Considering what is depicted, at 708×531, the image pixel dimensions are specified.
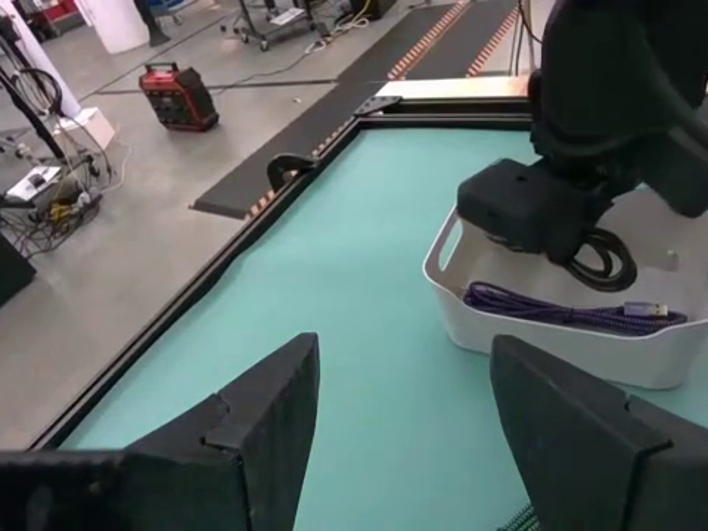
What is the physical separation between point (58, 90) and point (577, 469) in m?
4.367

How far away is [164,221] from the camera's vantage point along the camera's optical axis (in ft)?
9.139

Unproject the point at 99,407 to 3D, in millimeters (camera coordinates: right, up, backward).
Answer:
(-259, -145, -488)

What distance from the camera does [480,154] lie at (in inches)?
26.90

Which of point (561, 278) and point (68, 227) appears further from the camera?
point (68, 227)

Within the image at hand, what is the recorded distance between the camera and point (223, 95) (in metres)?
4.144

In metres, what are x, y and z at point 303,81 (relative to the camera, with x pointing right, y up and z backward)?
(-0.404, 1.457, -3.809)

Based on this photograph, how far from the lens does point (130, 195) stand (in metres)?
3.133

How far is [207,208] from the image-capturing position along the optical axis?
274.1 centimetres

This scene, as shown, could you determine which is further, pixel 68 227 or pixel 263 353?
pixel 68 227

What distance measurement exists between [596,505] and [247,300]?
53.2 centimetres

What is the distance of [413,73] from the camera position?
3364mm

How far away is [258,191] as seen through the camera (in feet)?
9.050

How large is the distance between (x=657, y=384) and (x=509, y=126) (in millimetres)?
465

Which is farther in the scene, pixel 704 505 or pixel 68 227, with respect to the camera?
pixel 68 227

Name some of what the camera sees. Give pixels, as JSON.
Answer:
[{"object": "dark navy cable", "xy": [574, 316]}]

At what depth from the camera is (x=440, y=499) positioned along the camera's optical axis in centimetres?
35.7

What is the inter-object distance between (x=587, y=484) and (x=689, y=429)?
16mm
